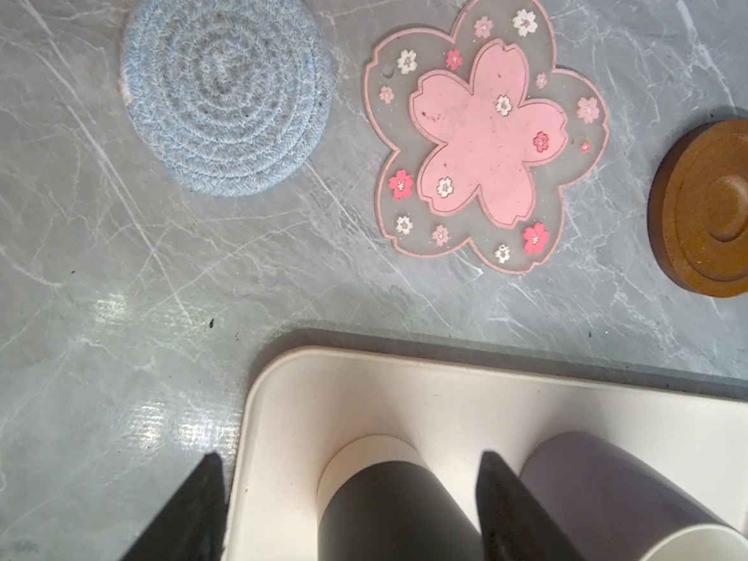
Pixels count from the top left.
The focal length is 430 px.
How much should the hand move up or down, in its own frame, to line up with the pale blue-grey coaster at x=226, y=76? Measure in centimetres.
up 5.6
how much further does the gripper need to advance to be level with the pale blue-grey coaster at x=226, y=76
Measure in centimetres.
16.8
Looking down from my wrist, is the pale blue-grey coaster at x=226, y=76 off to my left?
Yes.
